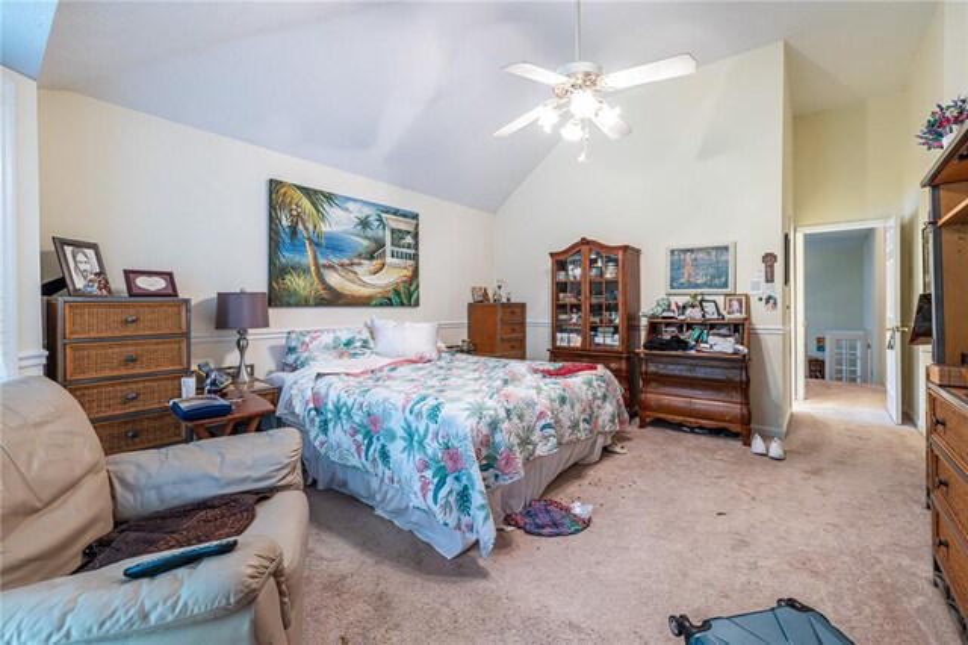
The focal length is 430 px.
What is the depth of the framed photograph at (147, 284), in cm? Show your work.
Opposite edges: (125, 283), (176, 283)
Real size ≈ 31.5 cm
Apparent size = 176 - 125 = 51 px
Distance from the camera = focal length · real size / apparent size = 430 · 31.5 / 51 = 265.6 cm
